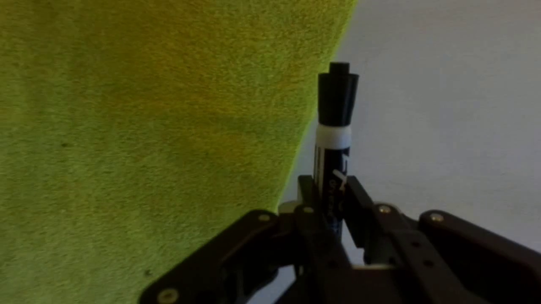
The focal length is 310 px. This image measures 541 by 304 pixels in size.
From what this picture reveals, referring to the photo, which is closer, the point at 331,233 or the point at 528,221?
the point at 331,233

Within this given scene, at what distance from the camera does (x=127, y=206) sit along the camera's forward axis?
0.226 metres

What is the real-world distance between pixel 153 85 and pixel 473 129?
0.224m

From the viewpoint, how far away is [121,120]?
0.210 m

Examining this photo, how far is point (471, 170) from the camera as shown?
0.748 feet

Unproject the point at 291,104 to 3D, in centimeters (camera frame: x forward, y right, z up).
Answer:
(20.9, 1.3, 3.4)

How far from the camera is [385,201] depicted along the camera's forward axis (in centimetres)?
23.4

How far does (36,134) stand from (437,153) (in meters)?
0.282

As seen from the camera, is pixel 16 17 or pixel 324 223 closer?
pixel 324 223

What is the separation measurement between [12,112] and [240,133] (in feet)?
0.507

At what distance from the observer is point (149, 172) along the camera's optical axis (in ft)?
0.721

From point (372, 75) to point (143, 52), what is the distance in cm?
15.2

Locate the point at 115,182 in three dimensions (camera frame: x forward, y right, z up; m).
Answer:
(0.221, -0.112, -0.020)

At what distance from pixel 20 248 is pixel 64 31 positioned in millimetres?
163

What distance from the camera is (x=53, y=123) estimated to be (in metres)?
0.212

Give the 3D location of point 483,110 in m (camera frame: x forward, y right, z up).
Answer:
(0.217, 0.148, 0.030)

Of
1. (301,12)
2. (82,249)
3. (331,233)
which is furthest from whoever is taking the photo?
(82,249)

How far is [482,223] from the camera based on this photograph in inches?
9.37

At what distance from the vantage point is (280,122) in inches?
8.37

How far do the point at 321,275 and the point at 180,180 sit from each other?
160 millimetres

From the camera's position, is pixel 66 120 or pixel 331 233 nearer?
pixel 331 233

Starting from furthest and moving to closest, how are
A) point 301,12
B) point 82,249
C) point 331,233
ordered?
point 82,249
point 301,12
point 331,233

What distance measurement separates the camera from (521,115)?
0.714ft
